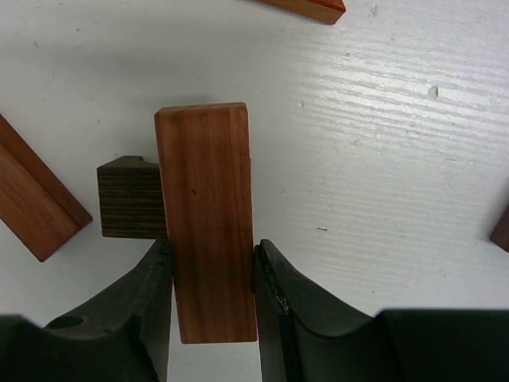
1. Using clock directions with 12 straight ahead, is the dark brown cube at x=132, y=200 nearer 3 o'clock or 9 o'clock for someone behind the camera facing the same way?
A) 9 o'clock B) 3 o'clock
A
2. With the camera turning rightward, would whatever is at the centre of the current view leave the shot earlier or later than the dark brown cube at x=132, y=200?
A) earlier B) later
B
